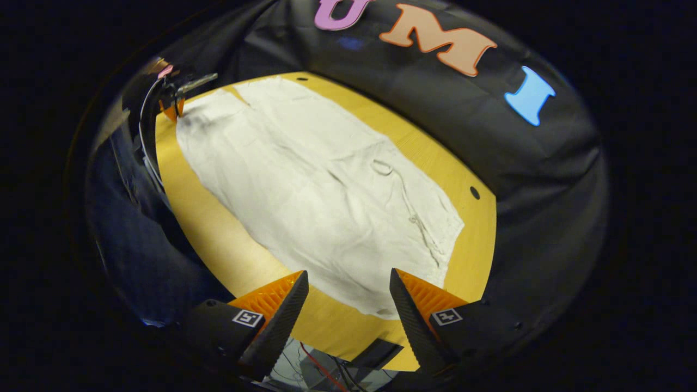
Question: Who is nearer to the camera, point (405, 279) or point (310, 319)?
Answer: point (405, 279)

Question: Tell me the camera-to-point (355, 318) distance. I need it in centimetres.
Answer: Roughly 21.5 centimetres from the viewpoint.

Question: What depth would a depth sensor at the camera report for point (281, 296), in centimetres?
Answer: Approximately 10.1 centimetres.

